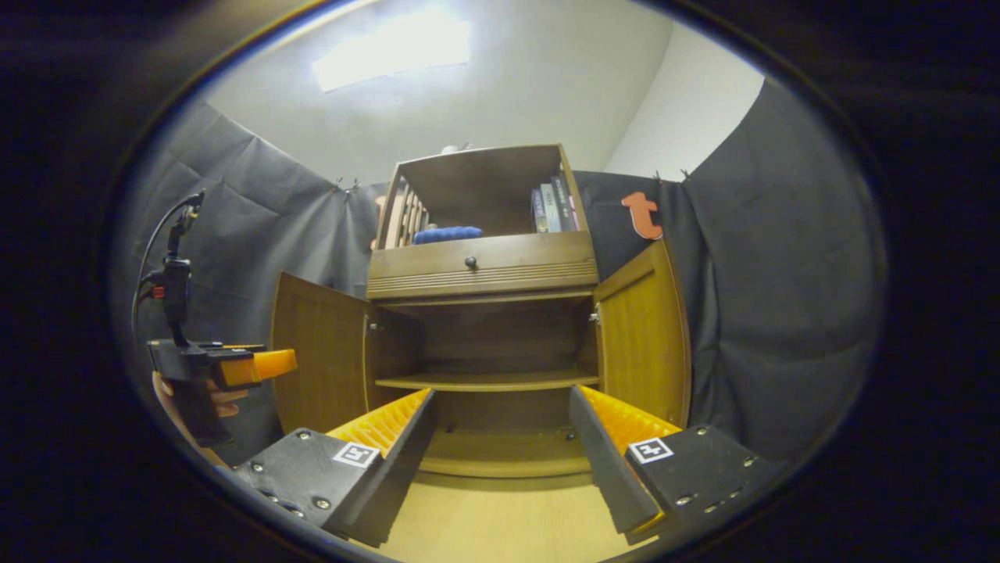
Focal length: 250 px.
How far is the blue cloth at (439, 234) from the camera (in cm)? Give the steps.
True size ≈ 17.9 cm
Endpoints: (413, 238), (481, 230)
Apparent size = √((481 - 413)² + (238 - 230)²) = 68 px
Depth = focal length × true size / apparent size = 250 × 17.9 / 68 = 65.8 cm
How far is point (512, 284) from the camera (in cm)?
54.1
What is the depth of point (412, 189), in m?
0.903
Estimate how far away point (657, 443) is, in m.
0.061
